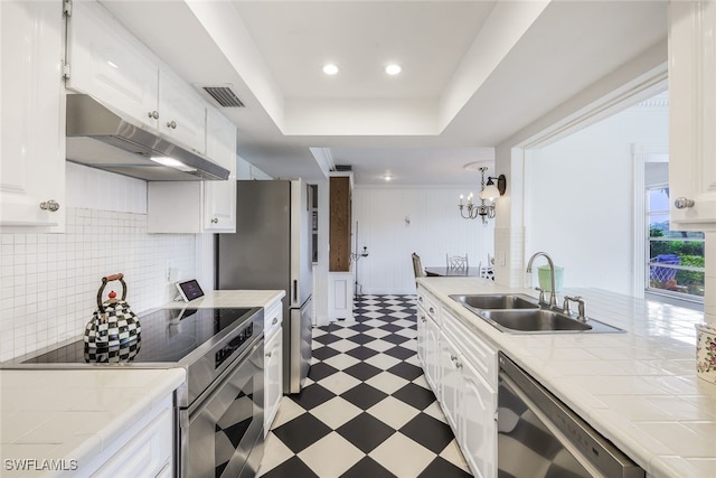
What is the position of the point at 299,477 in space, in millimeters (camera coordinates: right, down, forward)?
(-315, 1279, 1658)

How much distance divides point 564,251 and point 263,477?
2703 mm

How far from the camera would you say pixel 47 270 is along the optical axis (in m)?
1.19

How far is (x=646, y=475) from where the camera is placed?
67cm

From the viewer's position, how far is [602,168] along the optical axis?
2615mm

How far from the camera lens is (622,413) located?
2.47 ft

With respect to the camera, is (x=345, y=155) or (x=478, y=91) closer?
(x=478, y=91)

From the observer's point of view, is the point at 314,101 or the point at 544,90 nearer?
the point at 544,90

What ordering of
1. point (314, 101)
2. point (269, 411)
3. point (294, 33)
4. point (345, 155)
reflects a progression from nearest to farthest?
point (294, 33), point (269, 411), point (314, 101), point (345, 155)

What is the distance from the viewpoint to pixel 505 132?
2.40 metres

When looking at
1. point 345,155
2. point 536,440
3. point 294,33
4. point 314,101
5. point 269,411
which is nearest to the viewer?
point 536,440

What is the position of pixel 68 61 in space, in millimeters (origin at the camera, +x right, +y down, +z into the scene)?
(-861, -530, 920)

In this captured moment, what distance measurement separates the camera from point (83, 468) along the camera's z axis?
63 centimetres

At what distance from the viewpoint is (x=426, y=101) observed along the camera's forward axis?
7.95 feet

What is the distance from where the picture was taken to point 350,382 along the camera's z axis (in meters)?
2.69

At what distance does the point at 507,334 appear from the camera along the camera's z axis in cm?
133

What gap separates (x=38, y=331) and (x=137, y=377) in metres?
0.57

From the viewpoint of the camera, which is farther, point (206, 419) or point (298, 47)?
point (298, 47)

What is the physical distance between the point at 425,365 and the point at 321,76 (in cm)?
242

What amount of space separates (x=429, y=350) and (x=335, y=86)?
217 cm

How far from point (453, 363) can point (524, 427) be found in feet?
2.44

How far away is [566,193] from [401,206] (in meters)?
4.16

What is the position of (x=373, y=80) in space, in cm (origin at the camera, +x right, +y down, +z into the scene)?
(10, -110, 213)
